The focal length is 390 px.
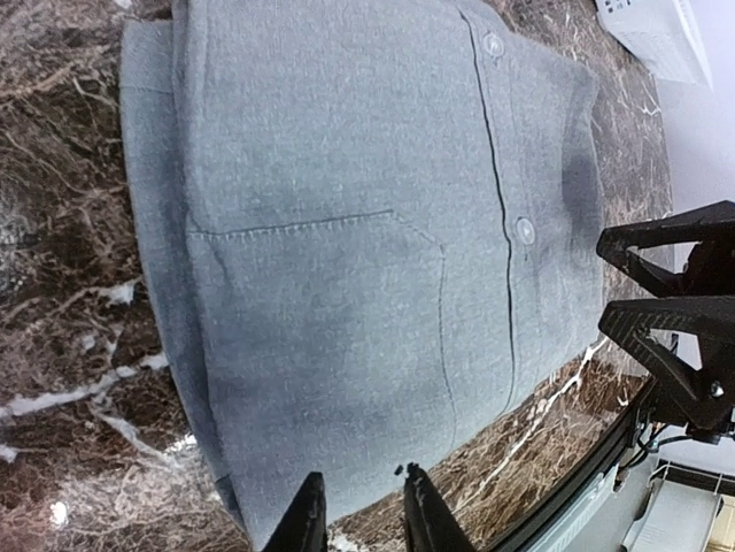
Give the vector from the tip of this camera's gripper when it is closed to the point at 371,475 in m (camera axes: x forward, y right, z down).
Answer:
(0.040, 0.003, 0.019)

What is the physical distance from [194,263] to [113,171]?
4.3cm

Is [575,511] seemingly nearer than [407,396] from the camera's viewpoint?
No

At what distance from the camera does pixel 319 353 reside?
12.4 cm

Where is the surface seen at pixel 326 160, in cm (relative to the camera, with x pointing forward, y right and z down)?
(12.3, -1.0, -3.8)

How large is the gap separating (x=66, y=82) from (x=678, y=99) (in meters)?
0.826

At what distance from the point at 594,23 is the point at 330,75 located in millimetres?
402

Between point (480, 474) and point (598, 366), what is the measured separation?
0.181 meters

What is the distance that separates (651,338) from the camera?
13.2 centimetres

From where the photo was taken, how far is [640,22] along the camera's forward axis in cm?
28.8

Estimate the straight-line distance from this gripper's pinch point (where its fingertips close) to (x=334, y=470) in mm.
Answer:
37

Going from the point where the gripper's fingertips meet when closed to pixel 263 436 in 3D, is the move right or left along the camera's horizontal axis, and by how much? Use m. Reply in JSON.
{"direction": "left", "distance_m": 0.032}

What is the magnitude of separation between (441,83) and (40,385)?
0.590 ft

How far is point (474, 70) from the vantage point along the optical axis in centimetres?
14.9

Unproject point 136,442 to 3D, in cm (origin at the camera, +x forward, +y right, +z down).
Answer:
(11.1, -7.5, 5.6)

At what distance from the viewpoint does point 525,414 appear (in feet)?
0.786

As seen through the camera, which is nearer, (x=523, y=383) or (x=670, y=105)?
(x=523, y=383)

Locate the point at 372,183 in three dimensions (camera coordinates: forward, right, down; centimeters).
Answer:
(13.1, 0.5, -3.2)

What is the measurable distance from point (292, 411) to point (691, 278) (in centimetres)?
20.5

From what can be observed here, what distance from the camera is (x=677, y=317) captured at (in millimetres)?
115

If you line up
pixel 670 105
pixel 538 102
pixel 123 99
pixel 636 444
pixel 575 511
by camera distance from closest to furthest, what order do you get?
pixel 123 99, pixel 538 102, pixel 575 511, pixel 636 444, pixel 670 105

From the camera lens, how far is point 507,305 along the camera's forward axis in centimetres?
17.2

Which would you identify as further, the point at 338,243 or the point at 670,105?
the point at 670,105

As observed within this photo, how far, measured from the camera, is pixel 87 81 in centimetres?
9.7

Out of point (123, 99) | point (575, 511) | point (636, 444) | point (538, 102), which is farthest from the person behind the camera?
point (636, 444)

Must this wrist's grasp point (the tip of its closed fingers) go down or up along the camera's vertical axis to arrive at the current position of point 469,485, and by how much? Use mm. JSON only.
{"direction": "down", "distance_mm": 72}

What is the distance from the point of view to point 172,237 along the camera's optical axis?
107 mm
